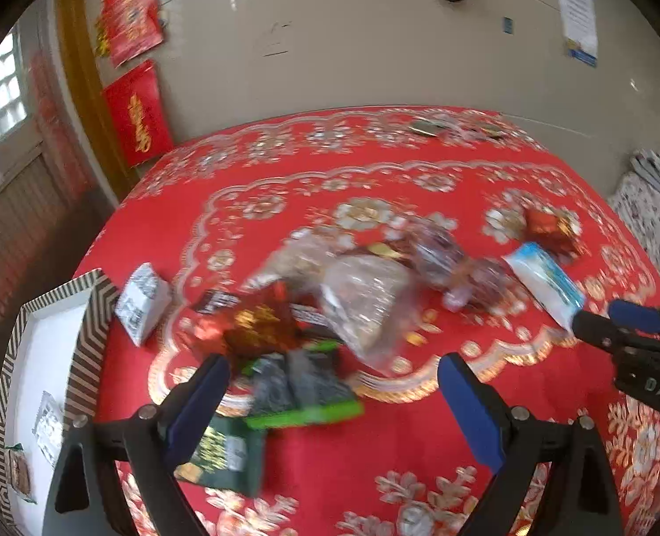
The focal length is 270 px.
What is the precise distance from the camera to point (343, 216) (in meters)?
0.26

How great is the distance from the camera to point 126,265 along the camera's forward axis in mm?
255

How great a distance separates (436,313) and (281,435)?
0.13 meters

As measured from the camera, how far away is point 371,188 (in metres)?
0.29

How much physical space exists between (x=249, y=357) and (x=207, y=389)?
0.06m

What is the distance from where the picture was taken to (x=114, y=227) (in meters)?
0.32

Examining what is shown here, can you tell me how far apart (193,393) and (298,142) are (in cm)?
41.4

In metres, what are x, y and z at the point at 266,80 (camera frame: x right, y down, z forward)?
(-0.140, -0.416, 0.483)

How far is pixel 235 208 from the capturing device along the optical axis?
0.29 m

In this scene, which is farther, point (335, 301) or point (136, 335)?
point (136, 335)

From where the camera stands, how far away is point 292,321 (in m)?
0.17

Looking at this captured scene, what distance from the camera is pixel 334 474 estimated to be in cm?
11.7

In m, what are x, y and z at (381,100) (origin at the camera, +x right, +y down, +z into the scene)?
(0.117, -0.389, 0.533)

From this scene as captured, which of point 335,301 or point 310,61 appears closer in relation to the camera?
point 335,301

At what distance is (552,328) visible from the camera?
0.15 m

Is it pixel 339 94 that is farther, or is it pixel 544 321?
pixel 339 94

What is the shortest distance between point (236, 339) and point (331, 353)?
61 mm
